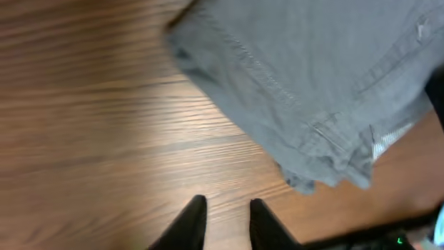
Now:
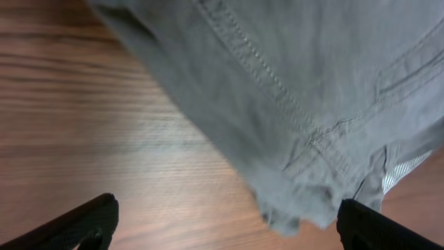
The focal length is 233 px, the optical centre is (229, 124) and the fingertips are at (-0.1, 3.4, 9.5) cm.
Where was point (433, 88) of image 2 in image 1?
[400, 82]
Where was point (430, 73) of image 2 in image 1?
[394, 75]
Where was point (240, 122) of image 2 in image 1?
[268, 123]
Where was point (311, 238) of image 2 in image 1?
[325, 194]
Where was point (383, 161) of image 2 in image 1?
[371, 134]
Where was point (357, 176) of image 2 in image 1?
[350, 147]
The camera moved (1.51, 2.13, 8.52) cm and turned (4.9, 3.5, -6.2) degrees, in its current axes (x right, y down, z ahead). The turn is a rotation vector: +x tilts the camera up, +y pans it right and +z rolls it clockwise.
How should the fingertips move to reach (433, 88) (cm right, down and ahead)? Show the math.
Same point in image 1: (400, 82)
Lens distortion: small
Corrected for the turn = (400, 82) rotated by (-4.9, -3.5, 6.2) degrees = (380, 121)
Shift in x = 380 - 433 = -53 px
Pixels from centre = 380 - 229 = 151 px
Depth = (focal length * move right - pixels from centre * move ahead) / shift = (233 * 1.51 - 151 * 8.52) / (-53) = (351.83 - 1286.52) / (-53) = -934.69 / (-53) = 17.6 cm
Right of the camera ~ 15.7 cm
Down from the camera ~ -2.8 cm
Offset = (right, down, depth) - fingertips = (15.7, -2.8, 17.6) - (-0.1, 3.4, 9.5) = (15.8, -6.2, 8.1) cm
Would the fingertips close on that exact spot? no
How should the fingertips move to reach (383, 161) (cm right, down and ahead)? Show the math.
Same point in image 1: (371, 134)
Lens distortion: small
Corrected for the turn = (371, 134) rotated by (-4.9, -3.5, 6.2) degrees = (351, 168)
Shift in x = 351 - 383 = -32 px
Pixels from centre = 351 - 229 = 122 px
Depth = (focal length * move right - pixels from centre * move ahead) / shift = (233 * 1.51 - 122 * 8.52) / (-32) = (351.83 - 1039.44) / (-32) = -687.61 / (-32) = 21.5 cm
Right of the camera ~ 14.4 cm
Down from the camera ~ 3.4 cm
Offset = (right, down, depth) - fingertips = (14.4, 3.4, 21.5) - (-0.1, 3.4, 9.5) = (14.5, 0.0, 12.0) cm
Would the fingertips close on that exact spot? no
